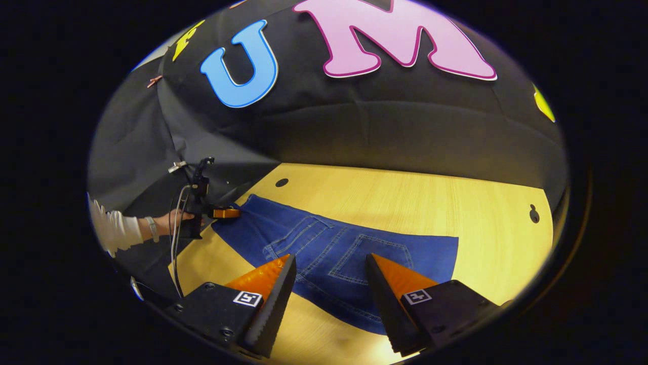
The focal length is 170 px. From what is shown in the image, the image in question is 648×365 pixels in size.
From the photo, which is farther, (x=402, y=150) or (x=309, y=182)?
(x=309, y=182)

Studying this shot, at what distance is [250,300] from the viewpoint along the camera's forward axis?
0.201ft

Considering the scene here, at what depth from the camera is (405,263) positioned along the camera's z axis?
0.704 feet

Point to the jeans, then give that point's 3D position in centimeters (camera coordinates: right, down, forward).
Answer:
(314, 243), at (-2.2, 13.1, 30.8)

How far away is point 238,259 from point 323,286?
0.761ft

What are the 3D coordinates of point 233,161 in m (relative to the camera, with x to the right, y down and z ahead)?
(-0.444, -0.134, 0.685)

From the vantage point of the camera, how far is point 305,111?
15.23 inches

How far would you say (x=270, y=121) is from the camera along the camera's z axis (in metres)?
0.459

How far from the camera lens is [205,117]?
52.2 centimetres

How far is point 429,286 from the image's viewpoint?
73mm

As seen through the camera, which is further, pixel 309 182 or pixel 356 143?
pixel 309 182

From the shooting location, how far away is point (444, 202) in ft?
0.980

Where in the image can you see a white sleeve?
[114, 230]

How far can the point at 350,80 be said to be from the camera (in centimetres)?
26.6

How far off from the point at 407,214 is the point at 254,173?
0.702 metres

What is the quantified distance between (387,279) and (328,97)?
39.0cm

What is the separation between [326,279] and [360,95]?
41.0 centimetres

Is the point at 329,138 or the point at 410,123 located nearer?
the point at 410,123

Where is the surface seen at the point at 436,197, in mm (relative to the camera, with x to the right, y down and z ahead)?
(264, 29, 319)
